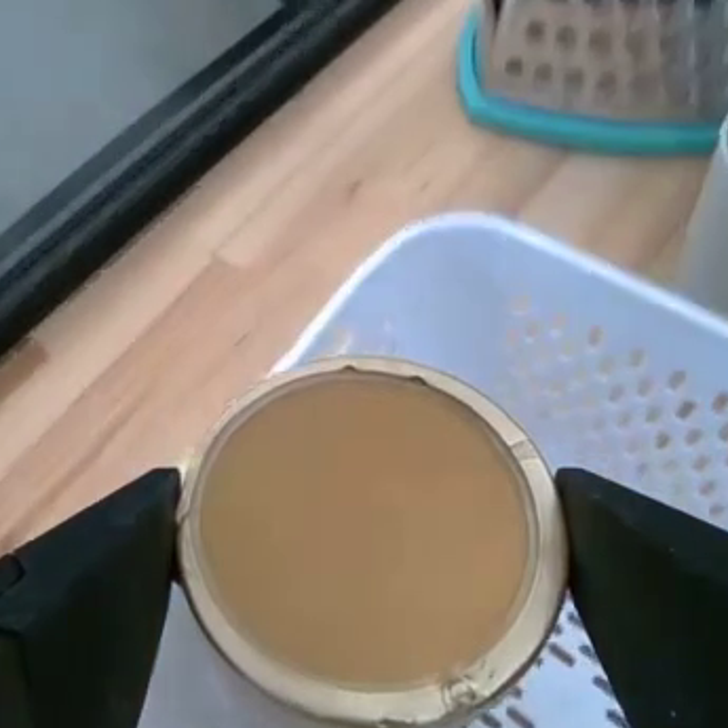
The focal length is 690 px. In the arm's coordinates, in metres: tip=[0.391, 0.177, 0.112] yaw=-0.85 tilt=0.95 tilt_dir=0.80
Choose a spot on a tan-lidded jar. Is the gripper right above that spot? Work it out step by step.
Tan-lidded jar: at (372, 539)
Spot straight below the gripper: (372, 505)
Error right in the picture ≈ 0.000 m
Error up in the picture ≈ -0.009 m
Picture right, in the arm's axes = (cos(yaw), sin(yaw)) = (cos(-0.85), sin(-0.85)) = (0.660, -0.751)
Picture up, in the arm's axes = (-sin(yaw), cos(yaw)) = (0.751, 0.660)
Move = error right × picture right + error up × picture up = 0.000 × (0.660, -0.751) + (-0.009) × (0.751, 0.660) = (-0.007, -0.006) m
Target = tip + move = (0.391, 0.177) + (-0.007, -0.006) = (0.384, 0.171) m
Length of the move = √((-0.007)² + (-0.006)²) = 0.009 m
Lined up (within 0.02 m)? 0.009 < 0.02, so yes
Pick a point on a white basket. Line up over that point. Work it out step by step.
White basket: at (657, 397)
Spot straight below the gripper: (372, 505)
Error right in the picture ≈ 0.073 m
Error up in the picture ≈ 0.050 m
Picture right, in the arm's axes = (cos(yaw), sin(yaw)) = (cos(-0.85), sin(-0.85)) = (0.660, -0.751)
Picture up, in the arm's axes = (-sin(yaw), cos(yaw)) = (0.751, 0.660)
Move = error right × picture right + error up × picture up = 0.073 × (0.660, -0.751) + 0.050 × (0.751, 0.660) = (0.086, -0.022) m
Target = tip + move = (0.391, 0.177) + (0.086, -0.022) = (0.477, 0.155) m
Length of the move = √(0.086² + (-0.022)²) = 0.089 m
Lined up already (within 0.02 m)? 0.089 ≥ 0.02, so no
